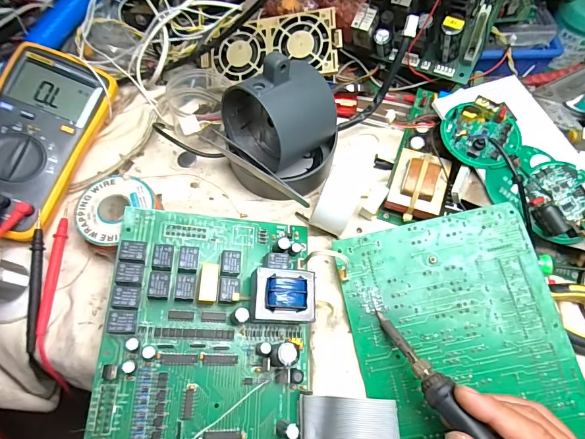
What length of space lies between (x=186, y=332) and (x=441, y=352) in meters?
0.203

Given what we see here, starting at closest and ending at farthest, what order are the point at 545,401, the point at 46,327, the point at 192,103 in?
1. the point at 545,401
2. the point at 46,327
3. the point at 192,103

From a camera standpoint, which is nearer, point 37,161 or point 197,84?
point 37,161

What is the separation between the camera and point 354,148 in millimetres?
402

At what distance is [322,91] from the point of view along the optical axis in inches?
13.13

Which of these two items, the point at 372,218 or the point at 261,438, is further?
the point at 372,218

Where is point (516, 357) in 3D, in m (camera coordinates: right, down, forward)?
(0.173, 0.107, 0.297)

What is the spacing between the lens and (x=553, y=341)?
295 mm

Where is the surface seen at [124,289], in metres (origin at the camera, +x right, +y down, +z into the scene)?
(-0.124, 0.051, 0.282)

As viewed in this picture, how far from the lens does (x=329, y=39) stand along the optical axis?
382mm

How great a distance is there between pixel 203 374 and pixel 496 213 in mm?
274

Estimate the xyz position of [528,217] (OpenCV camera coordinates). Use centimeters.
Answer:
(20.0, -0.1, 32.4)

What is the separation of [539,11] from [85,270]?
0.535m

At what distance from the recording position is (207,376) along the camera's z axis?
11.56 inches

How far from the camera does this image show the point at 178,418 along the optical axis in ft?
0.915

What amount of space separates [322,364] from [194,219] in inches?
6.42

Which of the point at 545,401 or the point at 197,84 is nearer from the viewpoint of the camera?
the point at 545,401

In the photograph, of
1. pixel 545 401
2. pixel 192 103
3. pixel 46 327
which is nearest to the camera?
pixel 545 401

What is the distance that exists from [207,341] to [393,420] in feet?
0.491

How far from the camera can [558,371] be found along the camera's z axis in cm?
29.0

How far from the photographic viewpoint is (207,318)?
308 mm

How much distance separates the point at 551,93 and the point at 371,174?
0.215m

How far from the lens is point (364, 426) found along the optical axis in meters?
0.264
